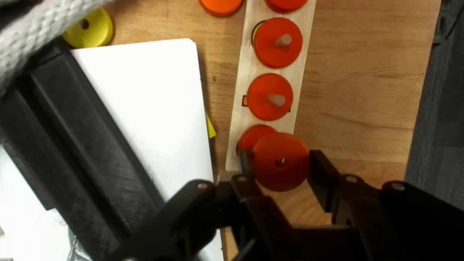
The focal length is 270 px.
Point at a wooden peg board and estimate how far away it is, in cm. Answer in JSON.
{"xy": [258, 12], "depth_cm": 20.3}
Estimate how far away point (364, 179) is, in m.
0.25
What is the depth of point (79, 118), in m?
0.18
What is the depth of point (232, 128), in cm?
22.0
